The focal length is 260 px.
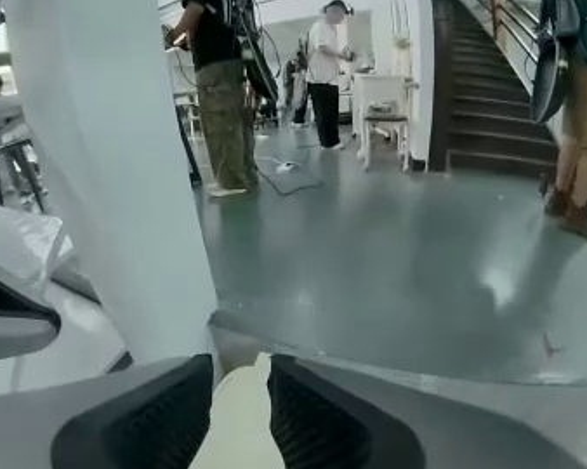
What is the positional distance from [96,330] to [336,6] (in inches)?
127.59

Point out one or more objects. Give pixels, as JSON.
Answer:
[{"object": "staircase", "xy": [487, 89]}]

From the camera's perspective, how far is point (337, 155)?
260.9cm

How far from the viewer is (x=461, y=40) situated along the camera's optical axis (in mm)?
2622

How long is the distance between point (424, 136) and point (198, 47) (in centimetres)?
176.3

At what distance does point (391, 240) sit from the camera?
116.2cm

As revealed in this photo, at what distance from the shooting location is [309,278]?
93.9 centimetres

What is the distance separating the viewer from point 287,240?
1181 mm

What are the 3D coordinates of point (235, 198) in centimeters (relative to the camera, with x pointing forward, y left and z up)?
(166.8, 37.8, 23.4)

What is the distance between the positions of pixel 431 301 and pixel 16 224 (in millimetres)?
1562

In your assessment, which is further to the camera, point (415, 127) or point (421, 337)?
point (415, 127)

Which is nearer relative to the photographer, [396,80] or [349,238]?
[349,238]

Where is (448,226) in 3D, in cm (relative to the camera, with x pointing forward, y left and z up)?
(125.7, -78.3, 3.4)

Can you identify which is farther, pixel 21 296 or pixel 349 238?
pixel 349 238

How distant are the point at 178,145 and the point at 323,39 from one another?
251.6 cm

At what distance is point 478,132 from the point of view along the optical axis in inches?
84.28

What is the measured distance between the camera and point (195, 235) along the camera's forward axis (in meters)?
0.671

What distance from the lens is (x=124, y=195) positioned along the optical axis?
426 mm
